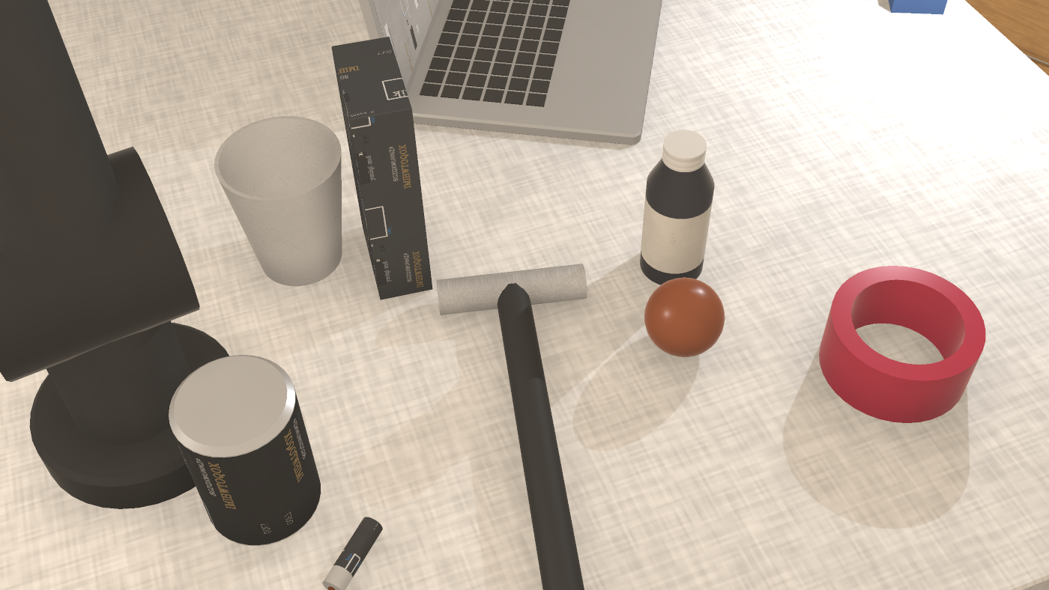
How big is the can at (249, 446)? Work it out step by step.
Physical size ~ 12.5 cm
Edge pixels: (212, 360), (288, 537)
Size in the image = sqrt((288 - 212)**2 + (537 - 360)**2) = 193 px
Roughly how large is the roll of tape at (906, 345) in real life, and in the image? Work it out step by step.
Physical size ~ 9.9 cm
Edge pixels: (827, 321), (975, 367)
Size in the image = sqrt((975 - 827)**2 + (367 - 321)**2) = 155 px
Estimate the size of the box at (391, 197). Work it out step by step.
Physical size ~ 19.2 cm
Edge pixels: (365, 40), (408, 293)
Size in the image = sqrt((408 - 365)**2 + (293 - 40)**2) = 257 px
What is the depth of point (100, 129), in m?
1.01
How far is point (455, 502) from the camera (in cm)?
75.4
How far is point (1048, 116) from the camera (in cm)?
100.0
